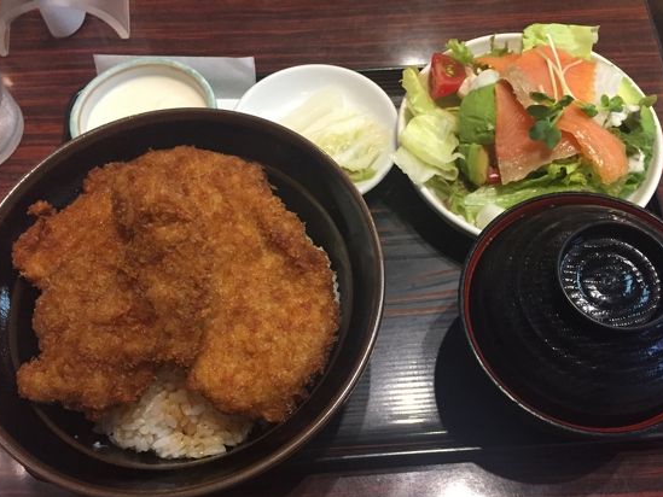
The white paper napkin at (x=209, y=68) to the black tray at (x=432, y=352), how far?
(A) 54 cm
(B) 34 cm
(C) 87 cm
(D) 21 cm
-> D
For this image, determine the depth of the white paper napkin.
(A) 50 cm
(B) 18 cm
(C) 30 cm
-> A
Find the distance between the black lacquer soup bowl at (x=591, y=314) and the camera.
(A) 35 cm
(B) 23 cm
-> A
